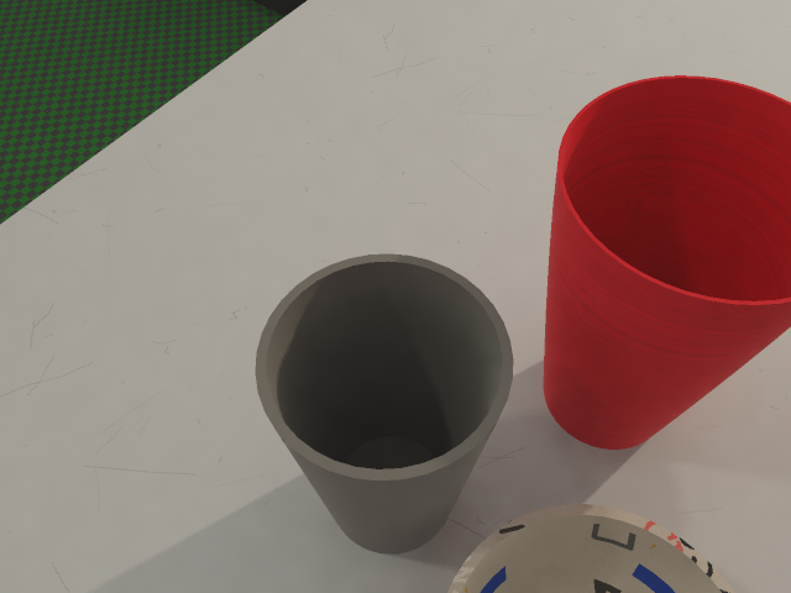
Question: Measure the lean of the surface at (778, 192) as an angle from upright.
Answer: 6°.

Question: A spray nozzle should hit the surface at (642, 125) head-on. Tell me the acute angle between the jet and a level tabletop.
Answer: 6°.

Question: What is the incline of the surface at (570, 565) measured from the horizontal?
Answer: 57°.

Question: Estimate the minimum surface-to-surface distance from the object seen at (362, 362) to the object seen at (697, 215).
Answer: 26 millimeters.

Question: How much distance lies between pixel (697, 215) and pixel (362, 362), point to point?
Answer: 134 millimeters.

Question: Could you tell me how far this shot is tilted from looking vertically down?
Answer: 34°.

